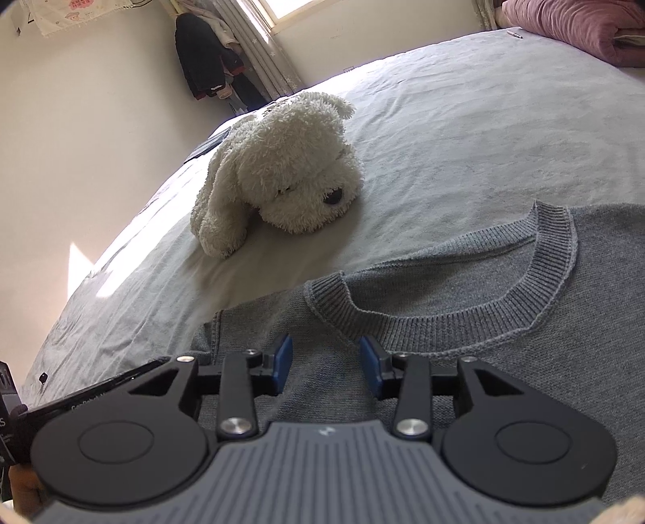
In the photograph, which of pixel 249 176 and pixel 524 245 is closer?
pixel 524 245

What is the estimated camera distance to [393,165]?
0.303 meters

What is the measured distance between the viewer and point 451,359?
137 mm

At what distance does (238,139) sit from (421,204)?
9.22 inches

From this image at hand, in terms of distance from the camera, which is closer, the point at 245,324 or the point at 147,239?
the point at 245,324

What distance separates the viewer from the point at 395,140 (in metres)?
0.343

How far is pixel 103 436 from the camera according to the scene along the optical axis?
0.042 metres

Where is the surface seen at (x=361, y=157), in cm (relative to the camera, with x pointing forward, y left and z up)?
(35.5, -4.6, 13.7)

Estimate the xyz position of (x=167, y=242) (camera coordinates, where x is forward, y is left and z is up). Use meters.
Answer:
(0.512, 0.298, 0.047)

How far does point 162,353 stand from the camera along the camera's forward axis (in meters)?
0.266

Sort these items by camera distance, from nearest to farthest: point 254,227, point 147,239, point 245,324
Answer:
point 245,324
point 254,227
point 147,239

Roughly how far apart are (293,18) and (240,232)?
217.2 cm

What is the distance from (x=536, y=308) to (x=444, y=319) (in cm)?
5.3

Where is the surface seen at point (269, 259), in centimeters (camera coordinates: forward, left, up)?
(28.5, 5.3, 0.7)

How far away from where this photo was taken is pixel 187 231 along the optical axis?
0.466 metres

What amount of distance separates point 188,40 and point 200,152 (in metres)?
1.260

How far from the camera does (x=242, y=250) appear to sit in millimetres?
323

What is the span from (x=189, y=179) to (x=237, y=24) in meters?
1.631

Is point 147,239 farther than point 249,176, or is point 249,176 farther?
point 147,239

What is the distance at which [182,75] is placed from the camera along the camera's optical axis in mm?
1733

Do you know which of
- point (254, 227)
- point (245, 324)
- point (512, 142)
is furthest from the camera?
point (254, 227)

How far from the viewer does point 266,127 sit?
243 mm

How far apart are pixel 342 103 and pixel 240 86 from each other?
217.9 centimetres
